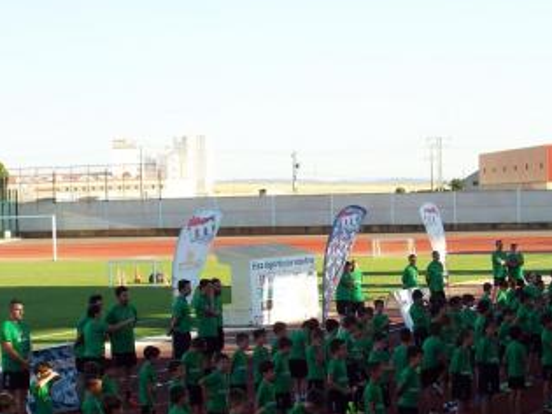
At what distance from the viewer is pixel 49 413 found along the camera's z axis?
54.2 ft

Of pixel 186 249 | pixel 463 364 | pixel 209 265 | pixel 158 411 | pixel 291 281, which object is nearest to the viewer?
pixel 463 364

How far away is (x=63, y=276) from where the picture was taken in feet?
182

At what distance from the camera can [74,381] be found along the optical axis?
2195 centimetres

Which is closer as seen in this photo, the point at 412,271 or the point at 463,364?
the point at 463,364

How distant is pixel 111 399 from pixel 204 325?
9.47 meters

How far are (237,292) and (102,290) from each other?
14.5 metres

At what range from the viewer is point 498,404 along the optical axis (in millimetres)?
20878

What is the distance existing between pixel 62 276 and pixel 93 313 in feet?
120

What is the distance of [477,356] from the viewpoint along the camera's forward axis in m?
18.5

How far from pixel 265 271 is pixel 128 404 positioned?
12.0 meters

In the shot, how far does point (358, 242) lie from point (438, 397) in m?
57.2

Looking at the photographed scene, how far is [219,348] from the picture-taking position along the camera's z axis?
77.0 feet

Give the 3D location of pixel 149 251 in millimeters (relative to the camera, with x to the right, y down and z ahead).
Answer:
(-6907, 2462, 76410)

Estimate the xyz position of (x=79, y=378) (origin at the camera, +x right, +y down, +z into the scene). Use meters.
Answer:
(-3.11, 2.72, 22.10)

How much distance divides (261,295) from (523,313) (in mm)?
12467

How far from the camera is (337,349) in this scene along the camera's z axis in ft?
53.5

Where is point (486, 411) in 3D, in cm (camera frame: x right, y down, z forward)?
(283, 275, 1848)

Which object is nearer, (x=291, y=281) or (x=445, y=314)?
(x=445, y=314)

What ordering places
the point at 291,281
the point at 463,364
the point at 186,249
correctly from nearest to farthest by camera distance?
the point at 463,364 < the point at 186,249 < the point at 291,281

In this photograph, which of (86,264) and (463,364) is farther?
(86,264)

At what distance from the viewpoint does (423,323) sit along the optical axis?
21.5m

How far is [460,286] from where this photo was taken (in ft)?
142
